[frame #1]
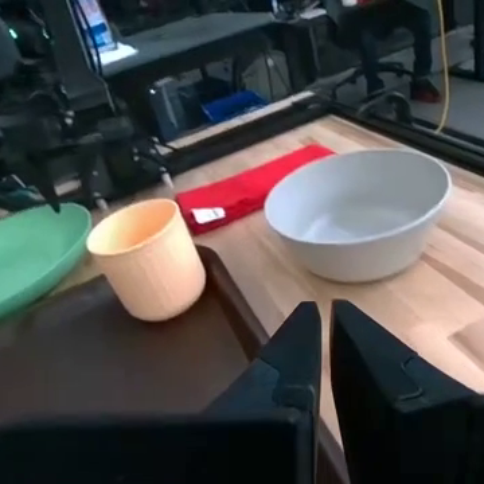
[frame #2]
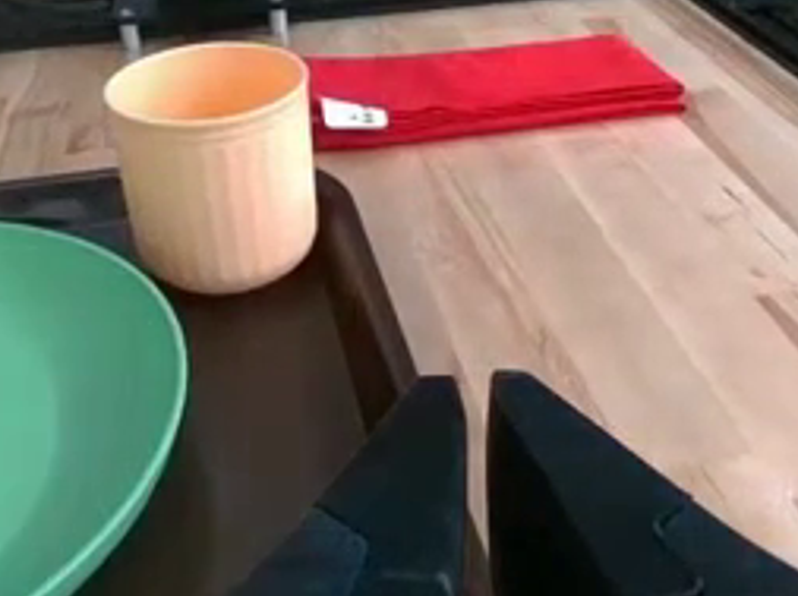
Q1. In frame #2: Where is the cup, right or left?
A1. left

